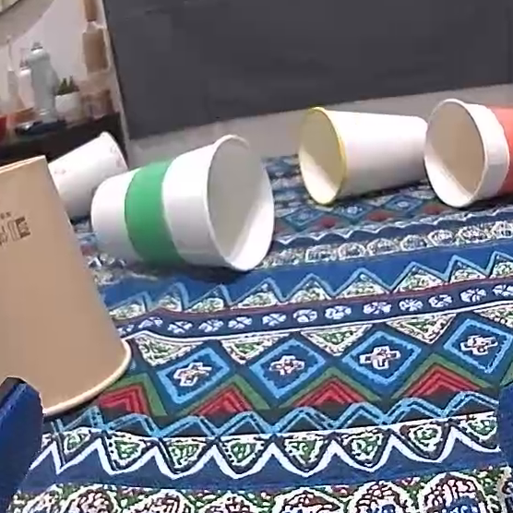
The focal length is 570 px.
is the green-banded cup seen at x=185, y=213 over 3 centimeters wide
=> Yes.
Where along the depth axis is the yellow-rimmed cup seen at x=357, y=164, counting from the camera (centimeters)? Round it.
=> Approximately 40 centimeters.
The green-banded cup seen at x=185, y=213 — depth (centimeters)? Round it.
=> Approximately 29 centimeters.
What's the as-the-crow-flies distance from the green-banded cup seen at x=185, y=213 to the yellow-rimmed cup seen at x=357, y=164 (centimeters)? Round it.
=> Approximately 16 centimeters.
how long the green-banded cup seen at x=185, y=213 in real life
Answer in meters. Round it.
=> Approximately 0.11 meters.
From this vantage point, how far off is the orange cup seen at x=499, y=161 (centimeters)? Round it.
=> Approximately 33 centimeters.
